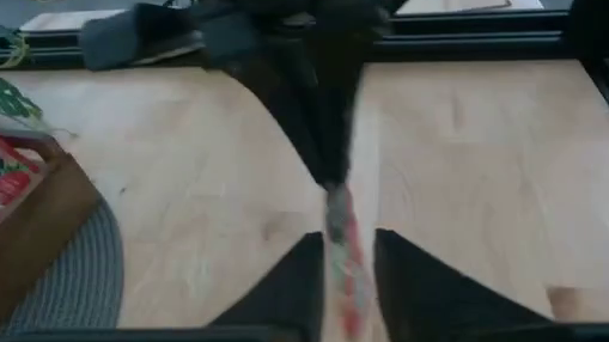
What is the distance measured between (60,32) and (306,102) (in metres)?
0.520

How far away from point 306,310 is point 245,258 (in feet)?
0.642

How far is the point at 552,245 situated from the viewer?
0.231m

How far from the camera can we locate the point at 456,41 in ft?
1.269

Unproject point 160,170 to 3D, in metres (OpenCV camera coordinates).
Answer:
(-0.120, 0.000, 0.326)

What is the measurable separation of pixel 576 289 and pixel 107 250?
0.966 feet

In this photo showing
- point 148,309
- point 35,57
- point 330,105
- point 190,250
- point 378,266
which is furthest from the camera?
point 35,57

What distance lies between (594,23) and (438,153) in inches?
8.08

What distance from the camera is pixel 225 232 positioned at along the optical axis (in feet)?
0.886

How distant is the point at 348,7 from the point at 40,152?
24.7 cm

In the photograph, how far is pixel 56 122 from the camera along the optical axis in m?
0.403

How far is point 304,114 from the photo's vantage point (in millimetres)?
162

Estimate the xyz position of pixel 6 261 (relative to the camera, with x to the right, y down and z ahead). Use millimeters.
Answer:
(-181, 55, 235)

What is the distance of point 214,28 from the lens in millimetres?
143

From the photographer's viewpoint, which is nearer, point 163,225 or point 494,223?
point 494,223

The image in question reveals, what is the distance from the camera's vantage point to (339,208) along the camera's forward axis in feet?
0.611

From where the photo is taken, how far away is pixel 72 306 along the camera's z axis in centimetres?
24.1

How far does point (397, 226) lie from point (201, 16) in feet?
0.580

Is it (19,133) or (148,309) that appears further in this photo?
(19,133)

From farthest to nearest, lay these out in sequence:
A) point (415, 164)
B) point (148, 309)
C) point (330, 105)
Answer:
point (415, 164)
point (148, 309)
point (330, 105)

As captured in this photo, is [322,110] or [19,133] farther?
[19,133]

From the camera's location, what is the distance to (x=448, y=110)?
338 millimetres

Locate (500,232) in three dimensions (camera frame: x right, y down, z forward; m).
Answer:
(0.124, 0.039, 0.242)
